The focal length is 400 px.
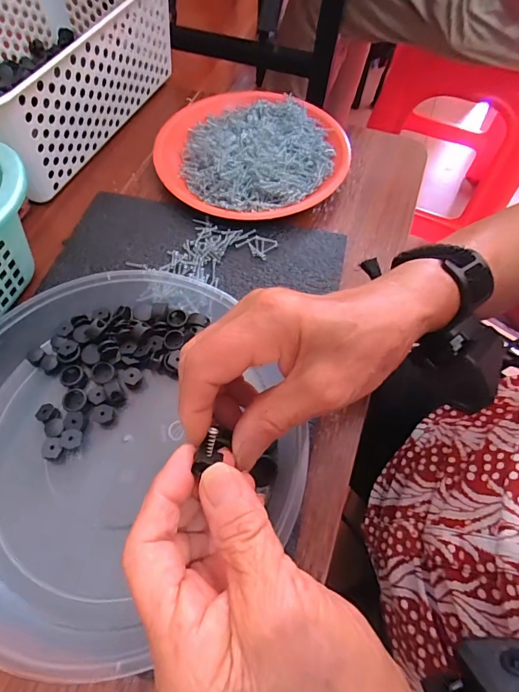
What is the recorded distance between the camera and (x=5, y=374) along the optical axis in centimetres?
29.8

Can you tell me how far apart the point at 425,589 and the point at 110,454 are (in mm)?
239

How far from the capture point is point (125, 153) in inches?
17.56

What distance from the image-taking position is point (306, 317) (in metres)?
0.173

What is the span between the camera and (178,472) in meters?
0.173

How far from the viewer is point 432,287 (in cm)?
21.9

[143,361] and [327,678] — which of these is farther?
[143,361]

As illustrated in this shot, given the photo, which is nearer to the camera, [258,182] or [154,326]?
[154,326]

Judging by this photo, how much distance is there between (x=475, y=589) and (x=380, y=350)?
183mm

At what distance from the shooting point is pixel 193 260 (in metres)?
0.342

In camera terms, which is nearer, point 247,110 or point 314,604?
point 314,604

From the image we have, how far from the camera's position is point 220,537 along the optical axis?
0.165 m

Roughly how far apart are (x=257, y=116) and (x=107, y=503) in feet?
1.255

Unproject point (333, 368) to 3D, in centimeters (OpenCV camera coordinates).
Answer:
(3.2, 0.9, 18.1)

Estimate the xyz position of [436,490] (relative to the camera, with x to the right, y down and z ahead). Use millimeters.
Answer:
(131, 107, 320)

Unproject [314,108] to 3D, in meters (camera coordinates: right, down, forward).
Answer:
(0.057, -0.255, 0.416)

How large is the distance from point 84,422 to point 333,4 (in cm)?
79.6

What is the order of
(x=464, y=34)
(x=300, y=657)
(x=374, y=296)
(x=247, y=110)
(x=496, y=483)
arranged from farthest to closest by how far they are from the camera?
(x=464, y=34), (x=247, y=110), (x=496, y=483), (x=374, y=296), (x=300, y=657)

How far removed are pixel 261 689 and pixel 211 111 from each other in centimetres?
47.3

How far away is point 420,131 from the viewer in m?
1.036

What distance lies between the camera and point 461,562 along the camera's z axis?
0.276 meters

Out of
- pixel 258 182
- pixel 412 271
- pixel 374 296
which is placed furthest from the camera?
pixel 258 182

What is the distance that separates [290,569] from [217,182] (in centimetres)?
32.3
